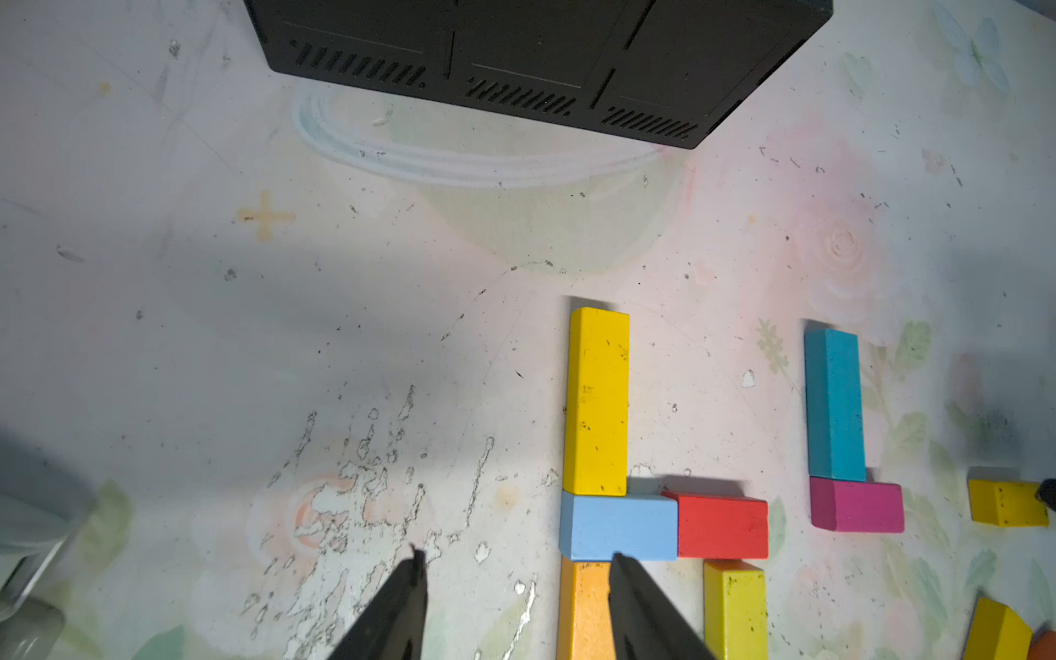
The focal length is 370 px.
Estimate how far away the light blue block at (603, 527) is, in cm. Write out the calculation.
True span ≈ 6.2 cm
Opposite edges: (560, 525), (677, 531)
Span in pixels = √((677 − 560)² + (531 − 525)²) = 117 px
Distance = focal length × true span ÷ span in pixels = 370 × 6.2 ÷ 117 = 19.6 cm
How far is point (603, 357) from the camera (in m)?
0.195
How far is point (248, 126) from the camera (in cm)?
17.7
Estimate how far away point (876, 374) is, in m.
0.269
